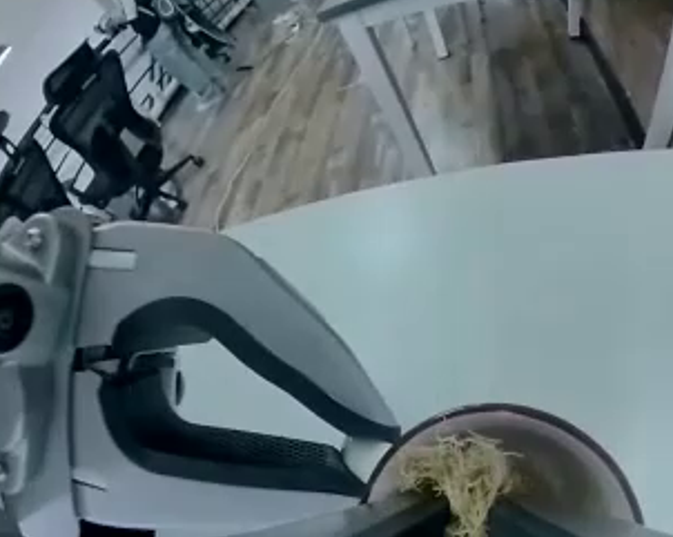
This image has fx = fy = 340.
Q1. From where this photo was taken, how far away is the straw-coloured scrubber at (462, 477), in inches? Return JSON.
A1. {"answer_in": 3.4}

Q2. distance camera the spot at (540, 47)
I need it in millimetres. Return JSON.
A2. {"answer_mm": 1242}

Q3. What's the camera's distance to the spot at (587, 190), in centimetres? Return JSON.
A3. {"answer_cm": 17.2}

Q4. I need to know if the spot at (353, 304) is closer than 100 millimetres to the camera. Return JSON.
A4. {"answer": false}

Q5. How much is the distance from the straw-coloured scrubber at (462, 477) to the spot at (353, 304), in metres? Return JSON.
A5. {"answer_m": 0.149}

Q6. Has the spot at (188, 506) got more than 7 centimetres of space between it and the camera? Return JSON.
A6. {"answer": true}

